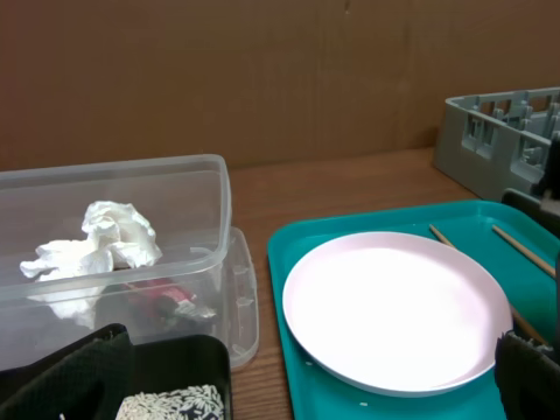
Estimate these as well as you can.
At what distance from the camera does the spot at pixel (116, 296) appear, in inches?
9.4in
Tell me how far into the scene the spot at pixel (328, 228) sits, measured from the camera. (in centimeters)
43.3cm
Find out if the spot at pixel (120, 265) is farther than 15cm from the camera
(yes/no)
yes
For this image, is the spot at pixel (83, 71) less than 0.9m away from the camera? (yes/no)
yes
